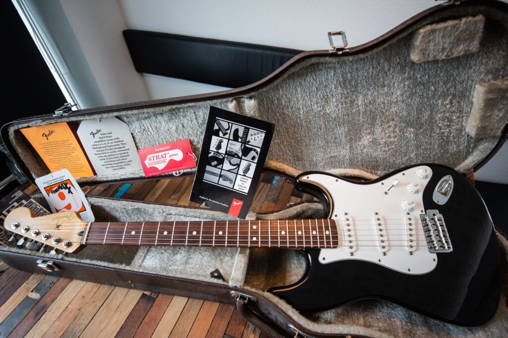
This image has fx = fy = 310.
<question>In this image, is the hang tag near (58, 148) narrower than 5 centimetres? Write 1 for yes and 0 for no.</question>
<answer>0</answer>
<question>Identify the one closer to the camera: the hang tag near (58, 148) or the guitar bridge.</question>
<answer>The guitar bridge, I think.</answer>
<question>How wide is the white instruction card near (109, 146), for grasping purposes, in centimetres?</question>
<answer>Approximately 11.1 centimetres.</answer>
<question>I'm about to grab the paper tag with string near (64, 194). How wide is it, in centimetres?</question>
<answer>It's about 8.6 centimetres across.</answer>
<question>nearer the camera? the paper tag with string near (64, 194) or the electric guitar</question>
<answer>The electric guitar sits closer.</answer>
